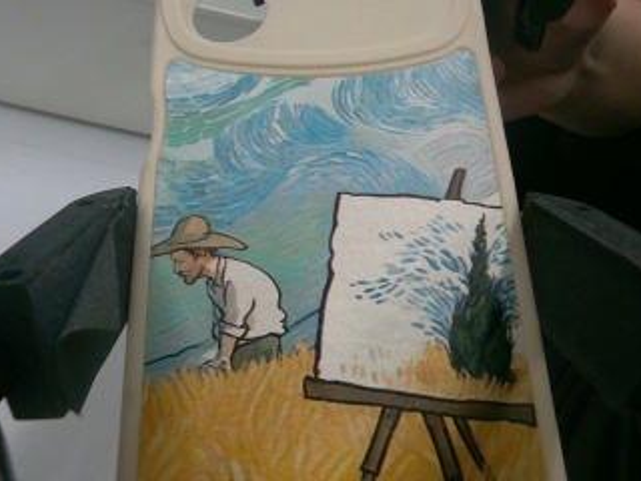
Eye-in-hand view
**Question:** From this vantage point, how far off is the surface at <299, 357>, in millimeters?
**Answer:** ~79 millimeters

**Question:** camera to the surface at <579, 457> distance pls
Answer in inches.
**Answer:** ~7.2 inches

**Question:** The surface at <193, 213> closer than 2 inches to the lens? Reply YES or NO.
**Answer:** NO

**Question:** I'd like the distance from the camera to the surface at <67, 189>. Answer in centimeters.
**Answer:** ~24.6 centimeters

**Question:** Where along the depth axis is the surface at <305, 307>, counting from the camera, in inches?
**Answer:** ~3.2 inches

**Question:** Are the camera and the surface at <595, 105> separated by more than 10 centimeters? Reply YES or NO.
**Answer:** YES

